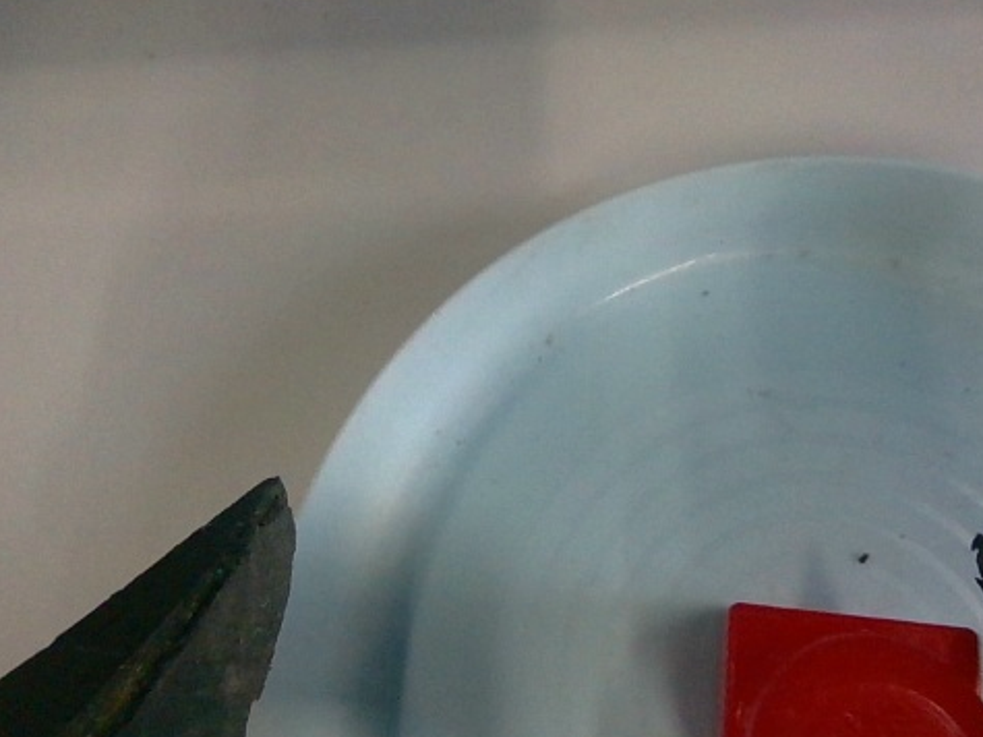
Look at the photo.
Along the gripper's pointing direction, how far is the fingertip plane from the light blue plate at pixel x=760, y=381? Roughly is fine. about 5 centimetres
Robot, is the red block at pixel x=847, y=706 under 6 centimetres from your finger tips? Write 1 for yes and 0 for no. 1
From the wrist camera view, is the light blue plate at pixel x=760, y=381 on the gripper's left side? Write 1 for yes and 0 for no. 0
